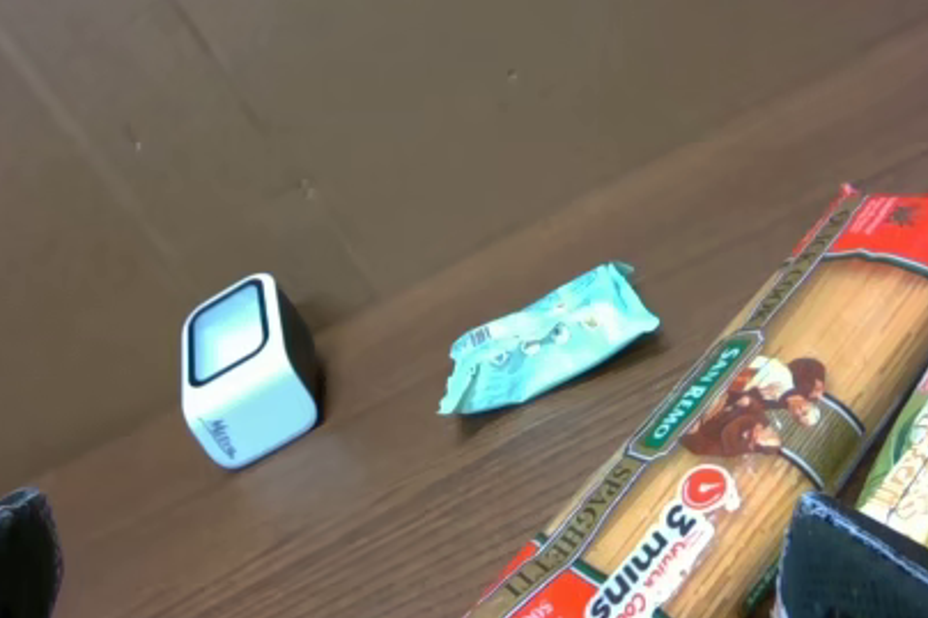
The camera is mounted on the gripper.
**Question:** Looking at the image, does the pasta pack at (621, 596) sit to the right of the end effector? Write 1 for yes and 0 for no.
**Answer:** 1

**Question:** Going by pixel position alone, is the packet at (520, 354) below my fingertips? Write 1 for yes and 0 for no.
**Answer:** 0

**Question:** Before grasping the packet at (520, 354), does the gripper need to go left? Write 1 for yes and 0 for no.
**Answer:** 0

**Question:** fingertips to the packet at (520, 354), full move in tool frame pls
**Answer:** right by 5.7 cm, down by 16.1 cm, forward by 30.2 cm

